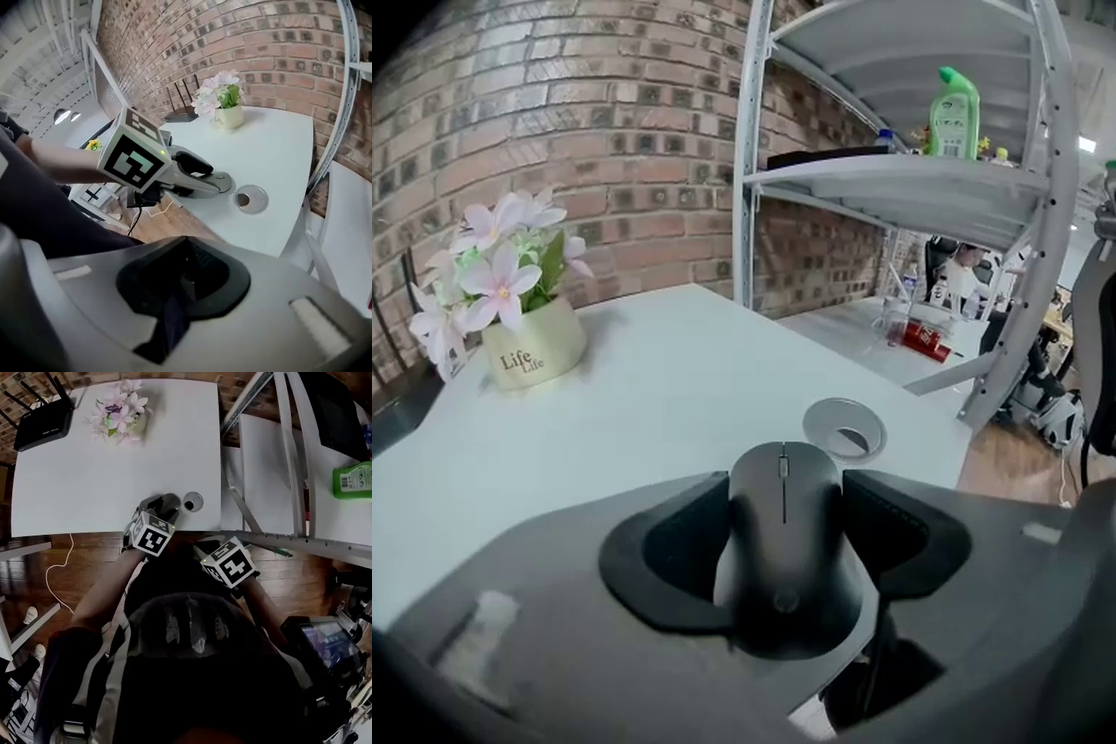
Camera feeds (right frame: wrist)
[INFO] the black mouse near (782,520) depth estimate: 83 mm
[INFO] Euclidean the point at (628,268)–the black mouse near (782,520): 540 mm
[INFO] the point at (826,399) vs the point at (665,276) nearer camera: The point at (826,399)
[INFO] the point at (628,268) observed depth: 445 mm
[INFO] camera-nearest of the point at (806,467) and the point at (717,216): The point at (806,467)
